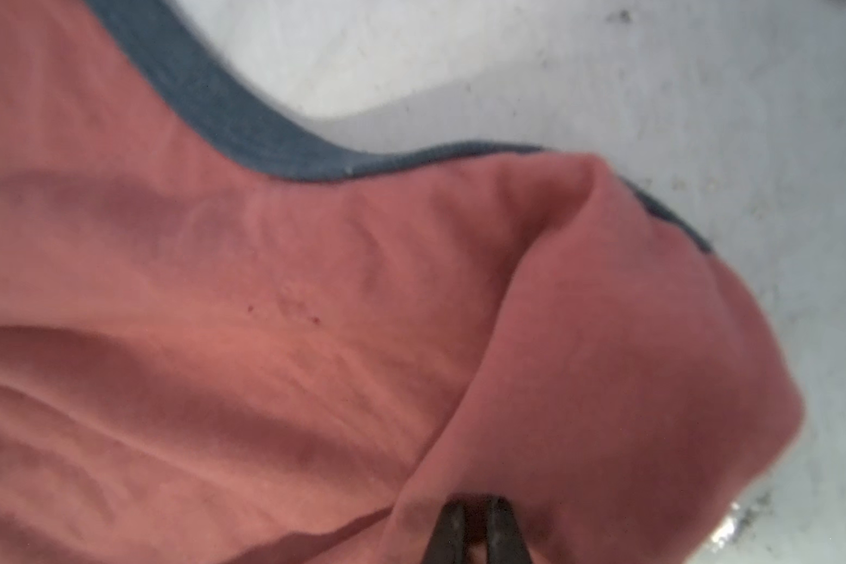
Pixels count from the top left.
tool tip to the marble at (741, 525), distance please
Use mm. My estimate: 64 mm.
